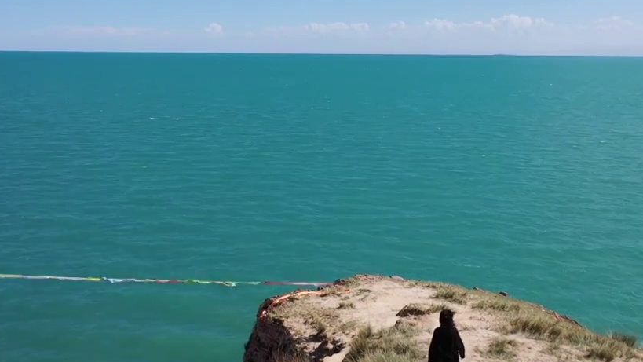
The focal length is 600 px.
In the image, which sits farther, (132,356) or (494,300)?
(132,356)

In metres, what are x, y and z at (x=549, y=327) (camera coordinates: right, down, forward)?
(5.65, 3.61, 14.66)

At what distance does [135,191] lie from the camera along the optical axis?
4504 cm

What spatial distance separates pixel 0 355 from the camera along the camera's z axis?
79.1 feet

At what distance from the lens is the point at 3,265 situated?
31.8 meters

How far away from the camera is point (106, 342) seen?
25.2 metres

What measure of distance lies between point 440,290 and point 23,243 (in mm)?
25999

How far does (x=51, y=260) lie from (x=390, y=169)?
97.9ft

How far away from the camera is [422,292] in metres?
18.3

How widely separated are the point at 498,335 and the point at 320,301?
5134mm

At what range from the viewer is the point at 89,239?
35202 millimetres

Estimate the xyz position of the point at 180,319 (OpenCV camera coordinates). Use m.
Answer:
(-6.29, 6.21, 27.20)

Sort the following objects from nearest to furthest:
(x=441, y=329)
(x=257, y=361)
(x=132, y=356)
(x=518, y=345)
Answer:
(x=441, y=329)
(x=518, y=345)
(x=257, y=361)
(x=132, y=356)

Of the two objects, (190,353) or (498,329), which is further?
(190,353)

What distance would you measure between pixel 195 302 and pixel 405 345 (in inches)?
681

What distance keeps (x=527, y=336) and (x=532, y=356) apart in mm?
1225

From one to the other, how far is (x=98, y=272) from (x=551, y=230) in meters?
26.5

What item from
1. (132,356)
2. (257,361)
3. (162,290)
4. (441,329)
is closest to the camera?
(441,329)

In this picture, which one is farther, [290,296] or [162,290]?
[162,290]

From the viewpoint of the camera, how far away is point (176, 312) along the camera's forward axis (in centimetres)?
2786

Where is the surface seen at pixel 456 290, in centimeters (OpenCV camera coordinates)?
(413, 335, 1816)

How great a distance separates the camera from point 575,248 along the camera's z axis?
113 feet

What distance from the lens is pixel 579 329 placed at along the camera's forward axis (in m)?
15.5
